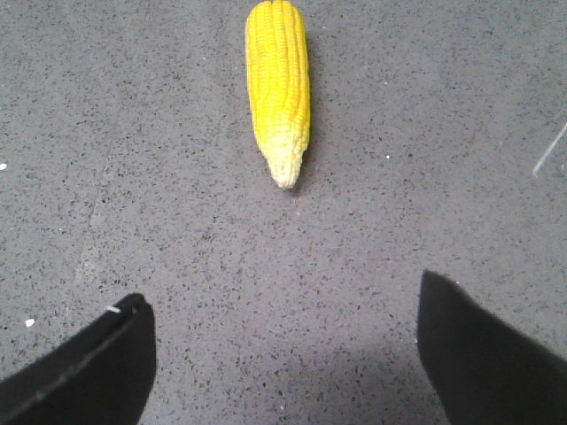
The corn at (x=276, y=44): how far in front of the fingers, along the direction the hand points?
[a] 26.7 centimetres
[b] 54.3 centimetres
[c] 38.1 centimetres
[a]
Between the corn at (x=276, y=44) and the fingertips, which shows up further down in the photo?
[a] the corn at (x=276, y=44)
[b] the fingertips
[b]
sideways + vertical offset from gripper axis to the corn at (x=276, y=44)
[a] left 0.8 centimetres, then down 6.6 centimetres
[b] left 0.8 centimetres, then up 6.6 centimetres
[b]
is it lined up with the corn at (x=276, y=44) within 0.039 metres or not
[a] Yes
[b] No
[b]
